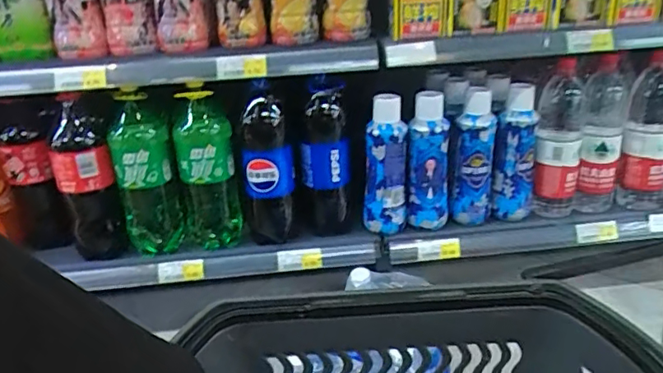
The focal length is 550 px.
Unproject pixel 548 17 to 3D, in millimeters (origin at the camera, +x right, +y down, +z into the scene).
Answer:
(395, -308, 995)

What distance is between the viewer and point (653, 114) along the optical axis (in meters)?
1.200

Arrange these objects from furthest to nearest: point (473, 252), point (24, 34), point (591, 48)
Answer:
1. point (473, 252)
2. point (591, 48)
3. point (24, 34)

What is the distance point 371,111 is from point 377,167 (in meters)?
0.109

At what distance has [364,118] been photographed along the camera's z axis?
1.076 m

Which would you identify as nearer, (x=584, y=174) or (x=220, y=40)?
(x=220, y=40)

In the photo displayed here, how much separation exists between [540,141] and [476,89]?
0.170m

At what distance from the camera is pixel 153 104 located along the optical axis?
1005mm

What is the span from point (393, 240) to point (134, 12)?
0.650 metres

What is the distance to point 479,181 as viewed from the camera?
3.728 ft

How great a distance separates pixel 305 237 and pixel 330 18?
436 millimetres

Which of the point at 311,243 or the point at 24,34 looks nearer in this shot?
the point at 24,34

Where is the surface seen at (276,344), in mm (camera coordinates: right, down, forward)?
(-60, 175, 602)

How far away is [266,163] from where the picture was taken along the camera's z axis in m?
1.024

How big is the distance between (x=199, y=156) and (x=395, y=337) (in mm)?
553

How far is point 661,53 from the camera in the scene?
40.17 inches

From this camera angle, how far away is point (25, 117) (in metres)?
1.165

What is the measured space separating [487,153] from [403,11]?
334 millimetres

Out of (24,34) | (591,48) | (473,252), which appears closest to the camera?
(24,34)

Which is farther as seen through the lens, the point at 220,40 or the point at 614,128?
the point at 614,128

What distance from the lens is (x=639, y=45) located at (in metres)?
0.996

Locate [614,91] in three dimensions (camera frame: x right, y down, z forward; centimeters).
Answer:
(59.8, -20.0, 115.1)

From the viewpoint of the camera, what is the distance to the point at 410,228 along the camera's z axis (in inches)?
44.74
